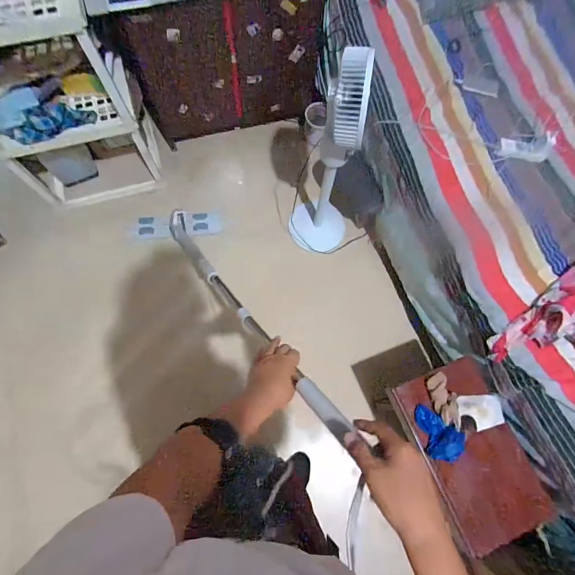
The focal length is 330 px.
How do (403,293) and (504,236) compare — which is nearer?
(504,236)

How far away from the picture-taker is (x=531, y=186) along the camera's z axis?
116.0 cm

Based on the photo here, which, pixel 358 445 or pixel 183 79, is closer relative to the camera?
pixel 358 445

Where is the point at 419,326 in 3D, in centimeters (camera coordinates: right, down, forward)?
(54.0, 16.2, 136.6)

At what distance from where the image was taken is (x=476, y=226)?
1060 mm

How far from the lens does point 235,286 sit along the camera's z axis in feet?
5.812

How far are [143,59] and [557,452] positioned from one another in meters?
1.856

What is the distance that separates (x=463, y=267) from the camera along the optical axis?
102.4cm

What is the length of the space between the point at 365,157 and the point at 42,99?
3.961 ft

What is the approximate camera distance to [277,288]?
70.28 inches

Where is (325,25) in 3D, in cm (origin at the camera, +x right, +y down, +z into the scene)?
(14.6, -101.9, 129.5)

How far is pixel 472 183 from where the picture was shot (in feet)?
3.662

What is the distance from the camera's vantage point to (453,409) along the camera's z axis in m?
0.953

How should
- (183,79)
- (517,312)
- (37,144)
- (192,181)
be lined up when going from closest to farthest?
(517,312), (37,144), (183,79), (192,181)

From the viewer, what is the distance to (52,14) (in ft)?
2.997

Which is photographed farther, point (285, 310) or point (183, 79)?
point (285, 310)

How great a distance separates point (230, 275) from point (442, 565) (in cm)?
153.3

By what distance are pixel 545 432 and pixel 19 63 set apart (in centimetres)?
197.3

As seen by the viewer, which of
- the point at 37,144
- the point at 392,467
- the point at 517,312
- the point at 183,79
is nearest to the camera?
the point at 392,467

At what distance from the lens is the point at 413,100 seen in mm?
1209

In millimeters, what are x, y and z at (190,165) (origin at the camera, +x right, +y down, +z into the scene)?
(-451, -568, 1552)

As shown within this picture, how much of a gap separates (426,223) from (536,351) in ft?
1.645

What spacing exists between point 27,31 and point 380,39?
1.130 m
